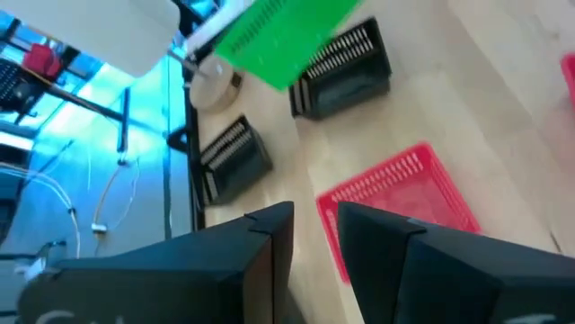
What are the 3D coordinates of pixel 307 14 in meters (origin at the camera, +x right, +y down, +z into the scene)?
(0.017, -0.142, 0.275)

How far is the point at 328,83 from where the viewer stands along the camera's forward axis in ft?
1.618

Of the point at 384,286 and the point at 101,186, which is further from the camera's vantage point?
the point at 101,186

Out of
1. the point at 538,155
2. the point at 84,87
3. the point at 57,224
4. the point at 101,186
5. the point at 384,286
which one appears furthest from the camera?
the point at 84,87

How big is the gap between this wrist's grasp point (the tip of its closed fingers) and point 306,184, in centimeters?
35.2

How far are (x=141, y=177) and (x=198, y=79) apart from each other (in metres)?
2.084

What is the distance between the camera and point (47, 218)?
3.329 meters

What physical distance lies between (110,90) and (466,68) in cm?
386.6

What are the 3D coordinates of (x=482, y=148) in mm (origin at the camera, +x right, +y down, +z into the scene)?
(225, -20, 338)

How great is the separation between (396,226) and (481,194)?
1.047ft

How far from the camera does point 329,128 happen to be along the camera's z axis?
46.7 cm

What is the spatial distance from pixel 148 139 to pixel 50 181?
206.5 cm

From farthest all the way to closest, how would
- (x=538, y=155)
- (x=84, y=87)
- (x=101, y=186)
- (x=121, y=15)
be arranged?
(x=84, y=87), (x=101, y=186), (x=121, y=15), (x=538, y=155)

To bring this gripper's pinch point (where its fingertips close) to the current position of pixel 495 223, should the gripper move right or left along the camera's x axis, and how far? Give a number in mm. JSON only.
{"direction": "right", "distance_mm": 211}

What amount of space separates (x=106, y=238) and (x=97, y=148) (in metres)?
1.185

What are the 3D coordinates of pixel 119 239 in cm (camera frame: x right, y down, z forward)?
(-138.8, 60.7, 234.2)

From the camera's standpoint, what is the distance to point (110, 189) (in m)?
2.691

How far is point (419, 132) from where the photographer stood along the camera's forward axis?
0.385 m

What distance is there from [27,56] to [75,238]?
168.3 centimetres

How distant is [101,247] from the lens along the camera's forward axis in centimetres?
245.6

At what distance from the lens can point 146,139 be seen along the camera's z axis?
2598mm

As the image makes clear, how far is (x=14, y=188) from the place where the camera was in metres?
3.892

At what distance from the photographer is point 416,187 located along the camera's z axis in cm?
36.7

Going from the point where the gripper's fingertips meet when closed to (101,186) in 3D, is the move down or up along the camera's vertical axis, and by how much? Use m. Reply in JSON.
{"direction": "down", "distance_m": 0.192}

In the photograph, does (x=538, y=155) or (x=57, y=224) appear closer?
(x=538, y=155)

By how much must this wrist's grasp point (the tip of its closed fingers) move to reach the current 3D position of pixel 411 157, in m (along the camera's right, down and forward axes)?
(0.133, -0.028, 0.234)
